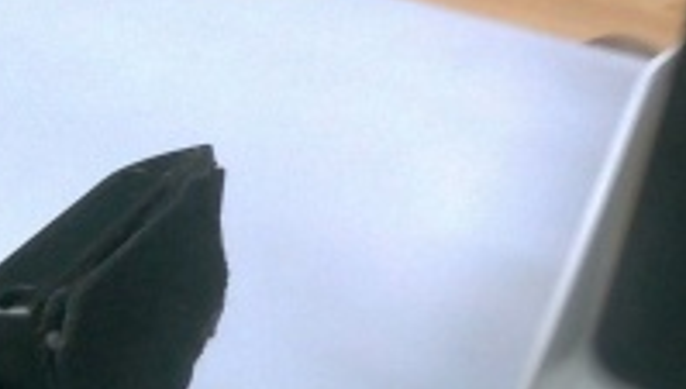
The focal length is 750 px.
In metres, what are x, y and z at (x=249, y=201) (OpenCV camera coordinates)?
(-0.036, 0.002, 0.314)

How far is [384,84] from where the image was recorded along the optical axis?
0.348 metres

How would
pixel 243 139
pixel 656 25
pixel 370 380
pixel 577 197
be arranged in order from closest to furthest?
pixel 370 380, pixel 577 197, pixel 243 139, pixel 656 25

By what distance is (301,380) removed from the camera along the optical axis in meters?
0.262

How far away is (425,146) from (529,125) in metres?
0.046

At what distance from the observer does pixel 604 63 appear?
1.109 feet

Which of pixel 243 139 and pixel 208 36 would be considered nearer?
pixel 243 139

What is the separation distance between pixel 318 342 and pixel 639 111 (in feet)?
0.451

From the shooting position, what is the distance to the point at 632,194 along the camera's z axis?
208 millimetres

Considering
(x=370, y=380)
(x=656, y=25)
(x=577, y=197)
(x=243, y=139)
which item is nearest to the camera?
(x=370, y=380)

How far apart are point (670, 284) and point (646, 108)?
0.054 m

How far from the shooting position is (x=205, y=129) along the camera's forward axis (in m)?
0.345

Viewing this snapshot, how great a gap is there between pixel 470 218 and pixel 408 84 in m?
0.083

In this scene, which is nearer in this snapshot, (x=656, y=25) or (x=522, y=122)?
(x=522, y=122)

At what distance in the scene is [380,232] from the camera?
0.296m

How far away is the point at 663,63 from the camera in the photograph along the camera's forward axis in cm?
20.1

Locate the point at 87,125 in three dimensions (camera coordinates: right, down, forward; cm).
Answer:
(-11.2, -3.2, 35.5)

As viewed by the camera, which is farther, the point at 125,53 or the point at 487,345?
the point at 125,53

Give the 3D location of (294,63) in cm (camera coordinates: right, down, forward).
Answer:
(-2.2, -6.3, 36.5)

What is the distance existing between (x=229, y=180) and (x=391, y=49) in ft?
0.338

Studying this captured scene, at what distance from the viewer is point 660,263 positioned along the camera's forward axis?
21.3cm

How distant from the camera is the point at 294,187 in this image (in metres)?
0.316

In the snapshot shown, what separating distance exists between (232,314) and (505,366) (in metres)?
0.099
